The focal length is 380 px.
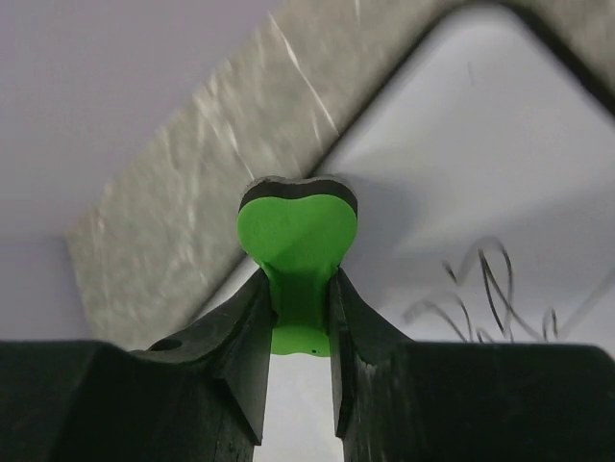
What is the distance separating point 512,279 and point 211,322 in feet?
0.667

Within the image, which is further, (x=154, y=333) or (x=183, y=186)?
(x=154, y=333)

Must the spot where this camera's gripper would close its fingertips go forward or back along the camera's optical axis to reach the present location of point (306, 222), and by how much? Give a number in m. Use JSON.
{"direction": "back", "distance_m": 0.034}

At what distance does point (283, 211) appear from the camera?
0.114m

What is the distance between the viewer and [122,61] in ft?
1.105

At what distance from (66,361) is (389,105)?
0.268 meters

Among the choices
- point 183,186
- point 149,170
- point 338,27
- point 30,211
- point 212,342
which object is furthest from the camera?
point 30,211

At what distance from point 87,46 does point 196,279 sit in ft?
0.794

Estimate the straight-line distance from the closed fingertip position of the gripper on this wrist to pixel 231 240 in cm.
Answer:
24.5

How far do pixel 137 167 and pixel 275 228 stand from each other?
0.425 m

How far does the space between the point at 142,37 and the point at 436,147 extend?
26.1 cm

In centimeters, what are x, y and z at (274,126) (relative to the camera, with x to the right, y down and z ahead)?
(-3.6, -9.1, 33.6)

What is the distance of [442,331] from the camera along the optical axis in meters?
0.260

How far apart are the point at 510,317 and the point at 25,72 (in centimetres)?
41.6

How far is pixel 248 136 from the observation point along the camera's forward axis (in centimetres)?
35.5

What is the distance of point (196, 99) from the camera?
39.6cm

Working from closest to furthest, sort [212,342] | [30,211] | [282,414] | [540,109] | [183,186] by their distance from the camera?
[212,342]
[540,109]
[282,414]
[183,186]
[30,211]

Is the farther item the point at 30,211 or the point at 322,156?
the point at 30,211

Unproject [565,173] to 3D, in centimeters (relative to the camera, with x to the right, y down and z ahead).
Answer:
(14.1, -3.1, 21.1)

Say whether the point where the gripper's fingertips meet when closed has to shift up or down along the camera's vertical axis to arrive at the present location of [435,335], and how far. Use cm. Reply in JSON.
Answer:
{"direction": "down", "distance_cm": 5.6}

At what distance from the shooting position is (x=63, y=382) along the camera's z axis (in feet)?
0.106

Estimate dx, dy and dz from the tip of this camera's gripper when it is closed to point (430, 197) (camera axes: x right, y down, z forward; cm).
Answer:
(8.4, -4.0, 10.9)

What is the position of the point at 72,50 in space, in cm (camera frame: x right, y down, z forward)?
(-20.0, -14.7, 30.7)

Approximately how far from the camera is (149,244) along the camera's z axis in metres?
0.475

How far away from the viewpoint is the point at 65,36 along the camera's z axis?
0.292m

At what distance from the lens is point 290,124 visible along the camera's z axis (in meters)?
0.324
